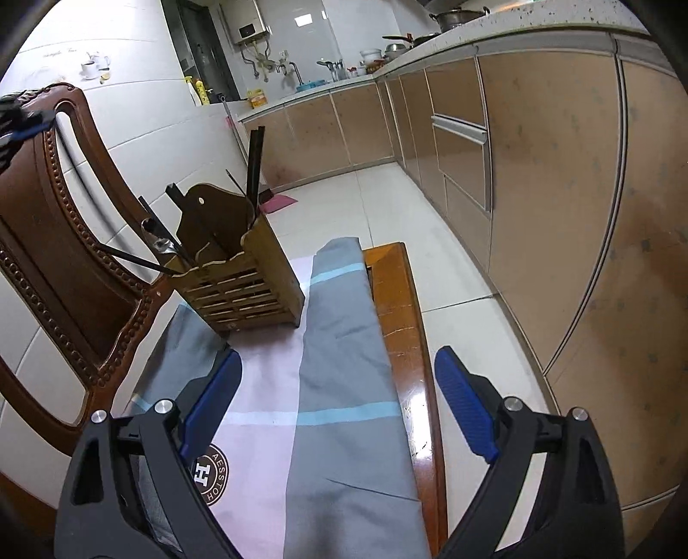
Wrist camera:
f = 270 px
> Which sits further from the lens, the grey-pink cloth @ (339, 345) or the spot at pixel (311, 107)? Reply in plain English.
From the camera's viewpoint, the farther of the spot at pixel (311, 107) and the grey-pink cloth @ (339, 345) is the spot at pixel (311, 107).
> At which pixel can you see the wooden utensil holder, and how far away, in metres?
(241, 284), 0.29 meters
